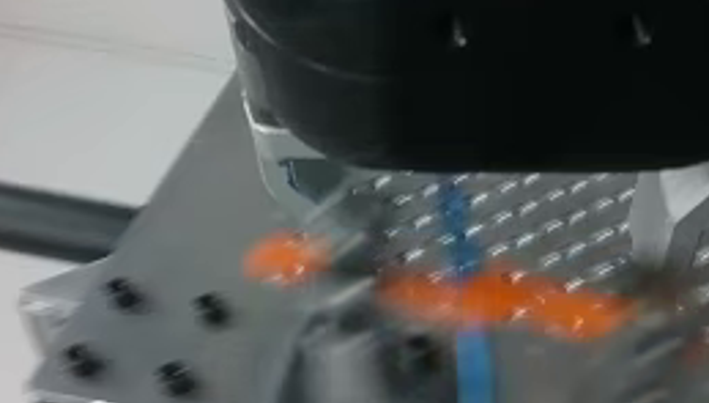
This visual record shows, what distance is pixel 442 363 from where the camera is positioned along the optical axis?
270 mm

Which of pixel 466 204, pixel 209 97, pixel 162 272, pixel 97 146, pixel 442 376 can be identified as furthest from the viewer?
pixel 209 97

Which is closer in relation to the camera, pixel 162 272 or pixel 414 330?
pixel 414 330

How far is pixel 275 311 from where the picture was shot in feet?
0.951

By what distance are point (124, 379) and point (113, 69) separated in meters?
1.436

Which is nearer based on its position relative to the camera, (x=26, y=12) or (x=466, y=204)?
(x=466, y=204)

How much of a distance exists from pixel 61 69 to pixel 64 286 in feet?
4.560

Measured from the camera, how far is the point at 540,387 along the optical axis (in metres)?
0.266

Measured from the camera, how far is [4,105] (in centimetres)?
152.9

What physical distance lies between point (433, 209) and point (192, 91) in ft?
4.278

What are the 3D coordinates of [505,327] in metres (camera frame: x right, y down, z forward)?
(0.052, 0.044, 0.285)

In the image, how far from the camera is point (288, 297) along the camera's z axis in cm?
29.4

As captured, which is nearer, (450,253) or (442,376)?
(442,376)

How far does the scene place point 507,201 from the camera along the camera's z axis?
0.337 m

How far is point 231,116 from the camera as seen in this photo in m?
0.376

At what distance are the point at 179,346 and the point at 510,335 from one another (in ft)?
0.364

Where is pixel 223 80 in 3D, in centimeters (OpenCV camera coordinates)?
(-24.7, -22.8, 161.5)

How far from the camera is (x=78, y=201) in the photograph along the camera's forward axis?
0.381m

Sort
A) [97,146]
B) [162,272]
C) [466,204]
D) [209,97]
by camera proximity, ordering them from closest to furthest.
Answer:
[162,272]
[466,204]
[97,146]
[209,97]

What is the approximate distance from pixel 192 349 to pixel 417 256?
0.088 m

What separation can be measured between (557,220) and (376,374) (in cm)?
10.9

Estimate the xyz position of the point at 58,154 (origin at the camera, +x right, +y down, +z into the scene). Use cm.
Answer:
(-48.4, -7.6, 143.0)

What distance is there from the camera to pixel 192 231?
320 millimetres
